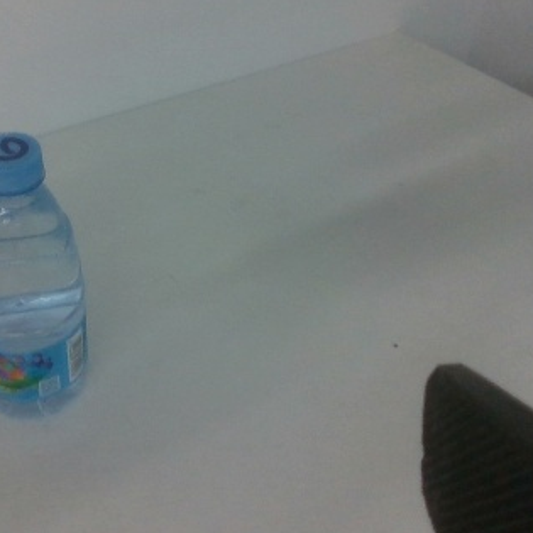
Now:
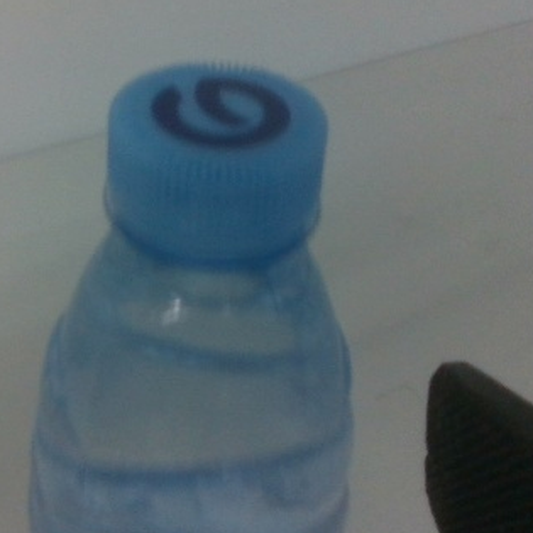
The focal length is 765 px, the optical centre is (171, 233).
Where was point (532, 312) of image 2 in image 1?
[267, 249]
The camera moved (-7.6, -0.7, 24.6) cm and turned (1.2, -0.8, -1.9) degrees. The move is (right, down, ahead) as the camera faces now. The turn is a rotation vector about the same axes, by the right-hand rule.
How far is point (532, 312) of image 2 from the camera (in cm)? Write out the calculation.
In image 1: (267, 249)
Lens distortion: small
Without the rotation = (267, 249) rotated by (-1.2, 0.8, 1.9) degrees = (277, 268)
Disparity in x = 277 − 532 = -255 px
Pixels from centre = 277 − 171 = 106 px
Depth = (focal length × move right − pixels from centre × move ahead) ÷ disparity = (765 × (-7.6) − 106 × 24.6) ÷ (-255) = (-5814 − 2607.6) ÷ (-255) = -8421.6 ÷ (-255) = 33.0 cm
